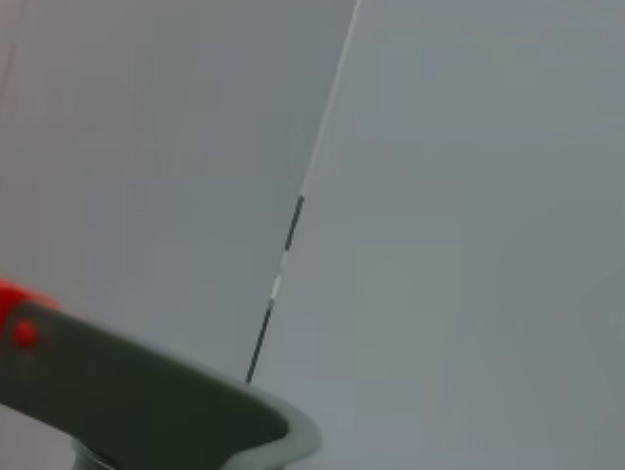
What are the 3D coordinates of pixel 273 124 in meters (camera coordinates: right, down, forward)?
(-0.026, -0.075, 0.881)

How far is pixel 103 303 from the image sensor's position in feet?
2.458

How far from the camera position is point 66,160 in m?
0.672

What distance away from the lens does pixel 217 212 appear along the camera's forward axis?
2.771ft

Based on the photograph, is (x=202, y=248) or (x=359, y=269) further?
(x=359, y=269)

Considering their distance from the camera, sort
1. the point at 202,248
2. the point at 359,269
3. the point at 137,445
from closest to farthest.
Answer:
the point at 137,445
the point at 202,248
the point at 359,269

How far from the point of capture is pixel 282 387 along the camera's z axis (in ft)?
3.213

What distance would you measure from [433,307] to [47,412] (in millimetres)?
541

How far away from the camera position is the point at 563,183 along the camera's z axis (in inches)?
35.42

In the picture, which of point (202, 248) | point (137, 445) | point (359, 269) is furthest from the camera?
point (359, 269)

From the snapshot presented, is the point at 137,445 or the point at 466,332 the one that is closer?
the point at 137,445

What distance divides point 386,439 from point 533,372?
0.124 meters

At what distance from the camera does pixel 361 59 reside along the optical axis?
3.114 feet

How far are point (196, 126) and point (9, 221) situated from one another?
0.560ft

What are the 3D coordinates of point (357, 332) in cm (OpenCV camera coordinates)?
(3.4, 7.3, 95.7)

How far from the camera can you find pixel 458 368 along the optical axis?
930 mm

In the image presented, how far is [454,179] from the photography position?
927 mm

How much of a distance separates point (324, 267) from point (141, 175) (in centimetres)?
25.2

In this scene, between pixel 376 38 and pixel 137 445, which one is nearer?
pixel 137 445

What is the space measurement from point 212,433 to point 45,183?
11.92 inches

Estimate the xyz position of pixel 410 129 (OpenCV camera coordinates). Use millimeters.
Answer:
(72, -78, 938)

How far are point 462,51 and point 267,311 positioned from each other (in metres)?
0.244

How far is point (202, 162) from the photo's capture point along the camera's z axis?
2.641 feet
